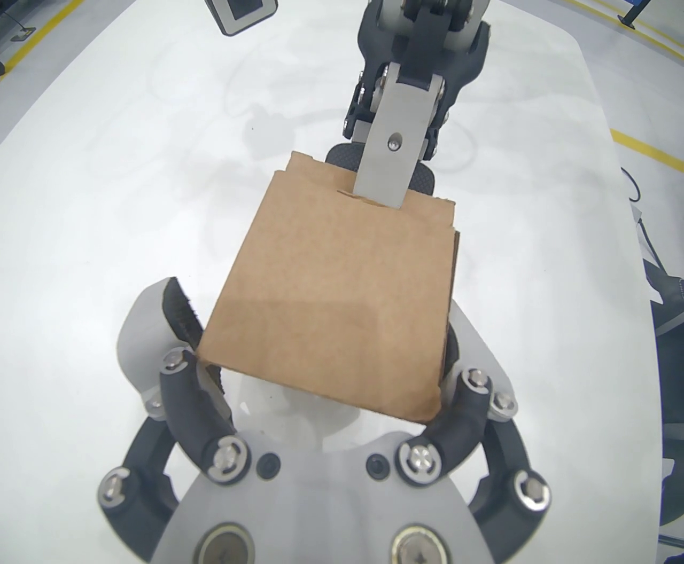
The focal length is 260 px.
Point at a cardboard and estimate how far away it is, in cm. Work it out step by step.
Location: (333, 302)
Edges: (238, 253), (447, 318)
Size in the image = √((447 − 238)² + (318 − 253)²) = 219 px
Real size ≈ 8.2 cm
Depth = focal length × real size / size in the image = 260 × 8.2 / 219 = 9.7 cm
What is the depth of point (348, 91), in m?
0.24
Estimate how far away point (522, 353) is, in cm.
18.0
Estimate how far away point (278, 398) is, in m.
0.15
